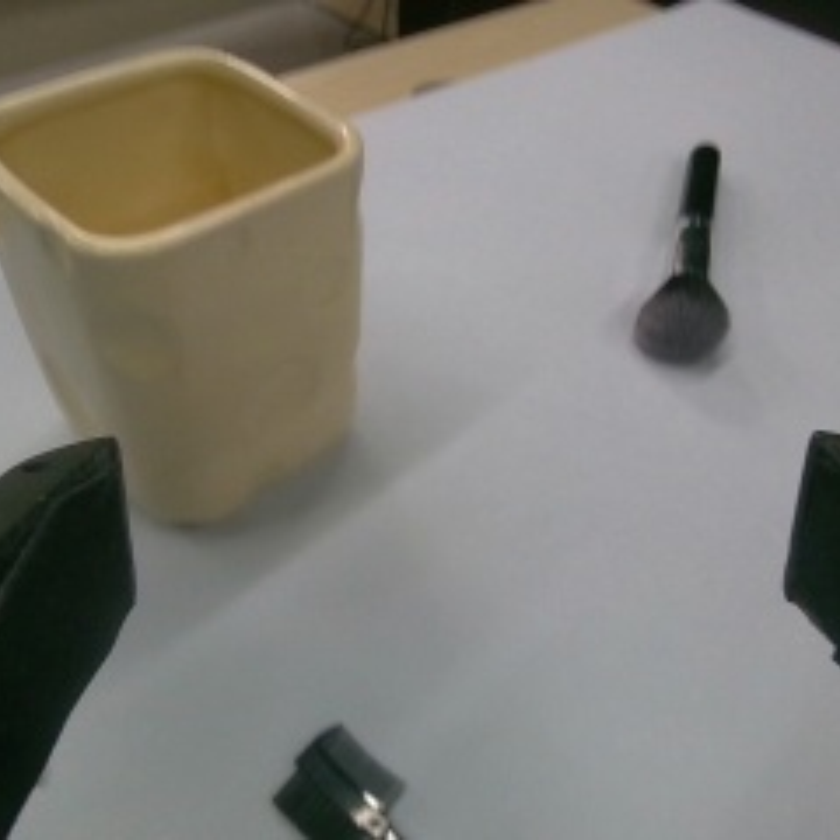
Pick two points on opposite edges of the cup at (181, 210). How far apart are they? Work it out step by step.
Real size ≈ 12.9 cm
Edge pixels: (127, 62), (281, 479)
Size in pixels = sqrt((281 - 127)^2 + (479 - 62)^2) = 445 px
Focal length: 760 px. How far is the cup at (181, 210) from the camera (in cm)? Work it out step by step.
Depth = focal length * real size / size in pixels = 760 * 12.9 / 445 = 22.0 cm
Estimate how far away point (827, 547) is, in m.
0.087
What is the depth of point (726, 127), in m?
0.436
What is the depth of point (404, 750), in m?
0.199
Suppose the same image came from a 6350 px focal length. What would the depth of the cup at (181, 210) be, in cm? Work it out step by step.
Depth = focal length * real size / size in pixels = 6350 * 12.9 / 445 = 184.1 cm
